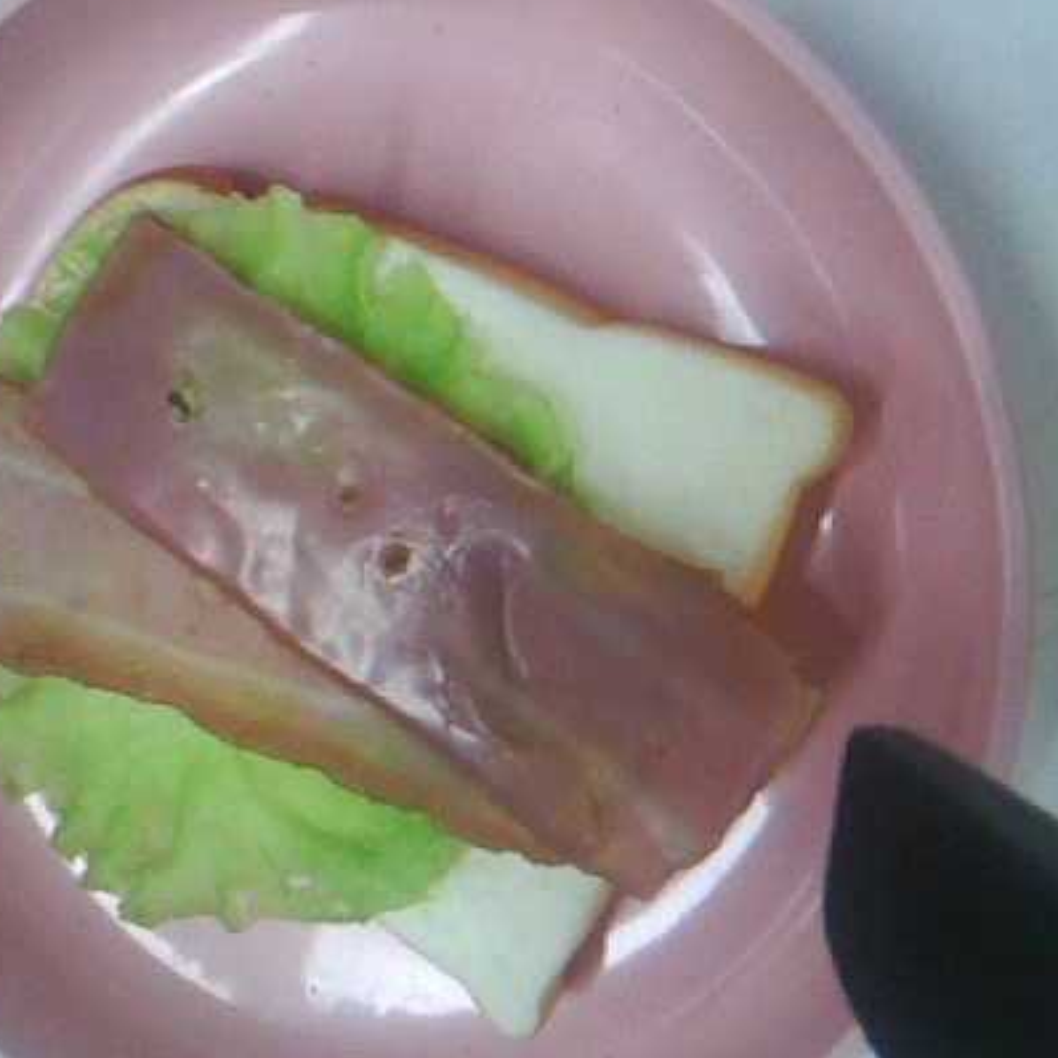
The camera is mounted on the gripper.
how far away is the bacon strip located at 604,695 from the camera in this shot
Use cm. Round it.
18 cm

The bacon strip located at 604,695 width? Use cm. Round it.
4 cm

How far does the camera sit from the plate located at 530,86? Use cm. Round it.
21 cm

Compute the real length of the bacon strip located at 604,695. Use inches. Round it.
5 in

